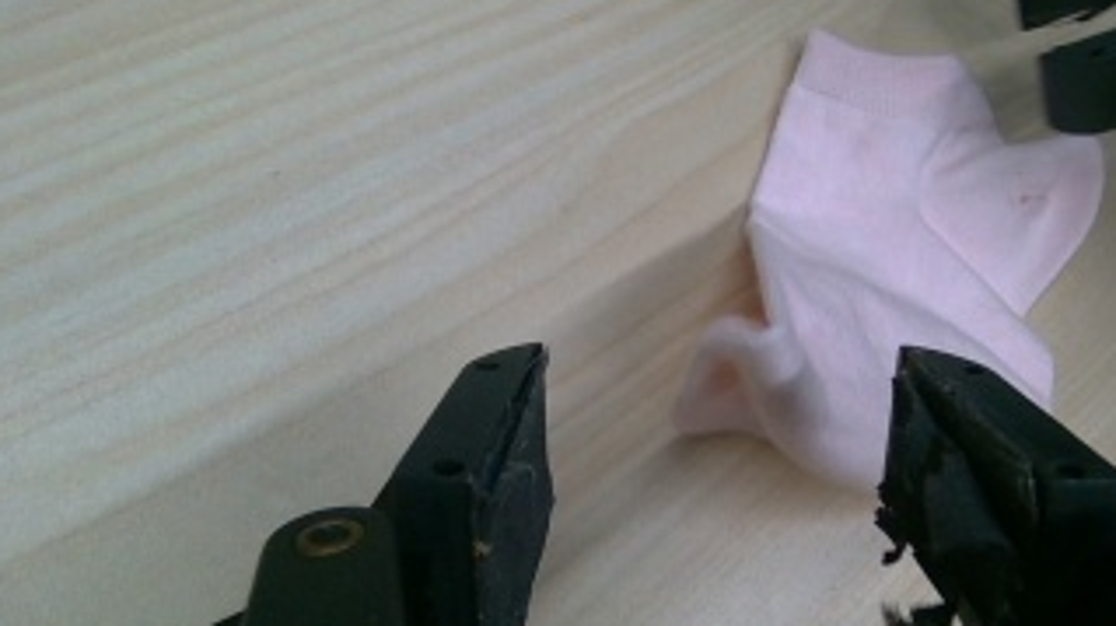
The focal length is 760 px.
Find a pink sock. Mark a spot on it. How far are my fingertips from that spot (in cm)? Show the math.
Where the fingertips would meet: at (723, 410), depth ≈ 11.2 cm
Pink sock: at (918, 222), depth ≈ 19.9 cm
Ahead = object depth − fingertip depth = 19.9 − 11.2 = 8.7 cm
Right of the fingertips ≈ 6.0 cm
Down from the fingertips ≈ -4.5 cm
Total distance = √(ahead² + right² + down²) = √(8.7² + 6.0² + (-4.5)²) = 11.5 cm
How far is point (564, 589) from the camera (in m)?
0.138
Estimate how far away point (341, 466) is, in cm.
13.1
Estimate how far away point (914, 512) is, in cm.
9.3
